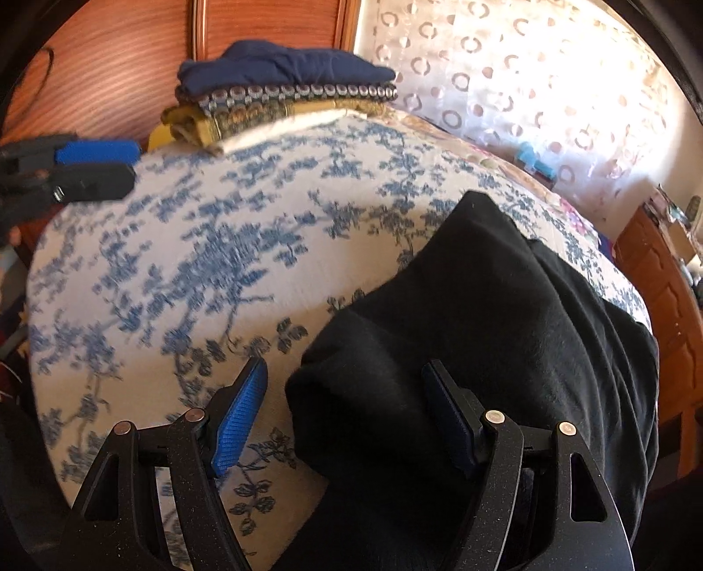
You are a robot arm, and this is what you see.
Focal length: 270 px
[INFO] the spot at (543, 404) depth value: 3.3 inches.
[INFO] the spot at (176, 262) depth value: 6.1 inches.
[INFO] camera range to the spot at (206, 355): 4.8 inches.
